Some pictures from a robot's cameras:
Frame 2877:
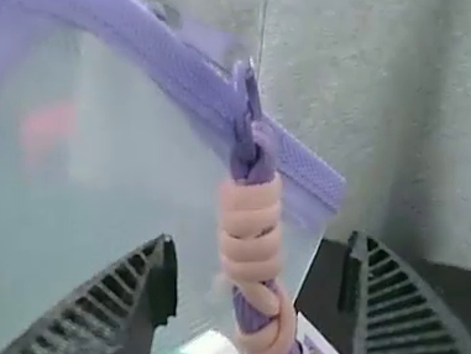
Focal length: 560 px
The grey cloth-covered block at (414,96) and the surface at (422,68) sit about 29 mm from each other.
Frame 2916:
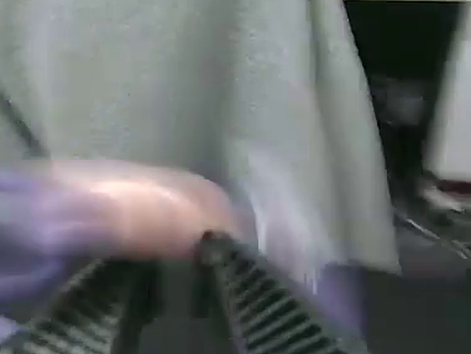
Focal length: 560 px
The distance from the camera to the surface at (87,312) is 100 mm.
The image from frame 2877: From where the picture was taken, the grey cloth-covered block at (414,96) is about 565 mm away.
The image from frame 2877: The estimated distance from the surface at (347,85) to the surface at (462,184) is 155 mm.
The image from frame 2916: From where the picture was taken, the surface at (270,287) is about 108 mm away.
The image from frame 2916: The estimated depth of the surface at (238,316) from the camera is 101 mm.
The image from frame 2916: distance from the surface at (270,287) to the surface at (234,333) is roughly 13 mm
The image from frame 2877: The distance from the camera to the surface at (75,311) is 100 mm.
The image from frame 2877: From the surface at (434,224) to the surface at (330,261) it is 202 mm.
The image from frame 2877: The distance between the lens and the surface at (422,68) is 553 mm.
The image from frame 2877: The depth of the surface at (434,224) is 605 mm.
